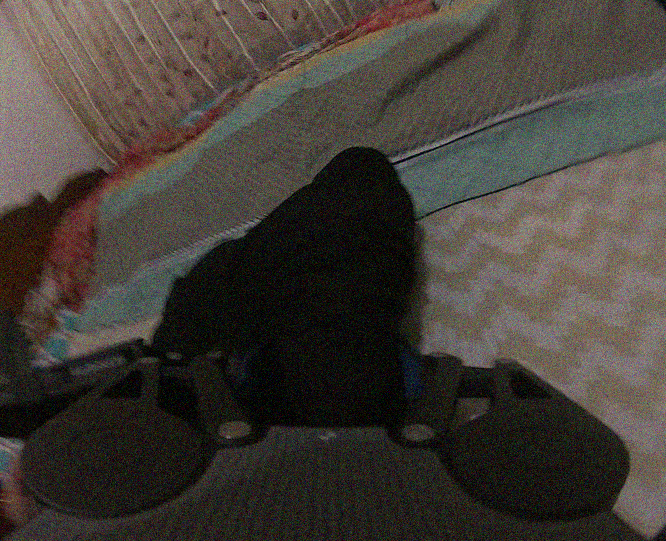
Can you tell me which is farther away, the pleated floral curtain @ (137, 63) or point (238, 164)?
pleated floral curtain @ (137, 63)
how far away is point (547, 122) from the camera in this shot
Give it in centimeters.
20.5
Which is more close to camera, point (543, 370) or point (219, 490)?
point (219, 490)
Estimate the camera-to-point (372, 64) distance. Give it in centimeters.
35.3
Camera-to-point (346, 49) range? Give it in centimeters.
41.3
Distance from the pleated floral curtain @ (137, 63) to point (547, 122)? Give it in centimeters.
125.6
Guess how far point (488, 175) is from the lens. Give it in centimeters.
23.3
